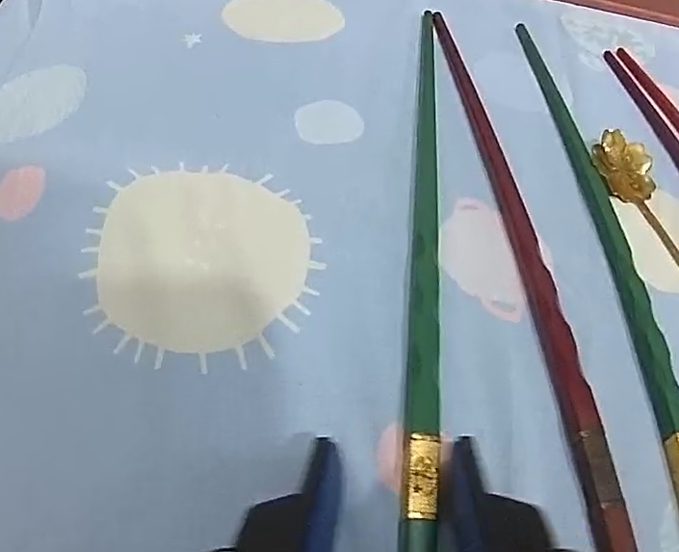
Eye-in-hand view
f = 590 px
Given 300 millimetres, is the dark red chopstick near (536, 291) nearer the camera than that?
yes

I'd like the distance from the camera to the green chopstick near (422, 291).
roughly 155 millimetres

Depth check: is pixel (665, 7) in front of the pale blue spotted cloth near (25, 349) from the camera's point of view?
no

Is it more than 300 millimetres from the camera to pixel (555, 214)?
no

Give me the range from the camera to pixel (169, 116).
roughly 195 millimetres

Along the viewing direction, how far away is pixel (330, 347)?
roughly 143 millimetres

